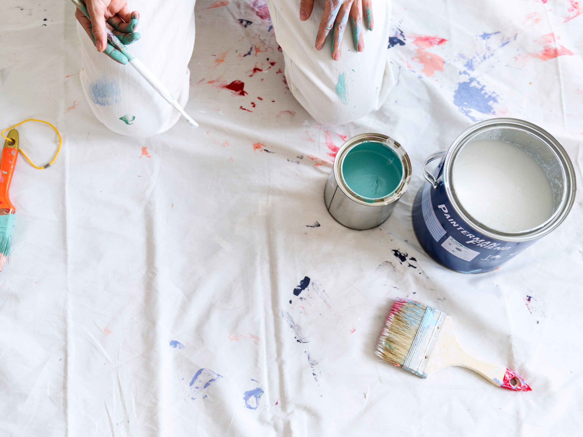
The camera is separated from the open paint can at (492, 194) by 71.9 cm.
The open paint can at (492, 194) measures 16.8 cm across.
As far as I can tell, the white paint in can at (502, 186) is 72.7 cm from the camera.
Looking through the camera, the metal ferrule of brush at (424, 341) is about 72.9 cm away.
The maximum extent of the metal ferrule of brush at (424, 341) is roughly 9.0 cm.
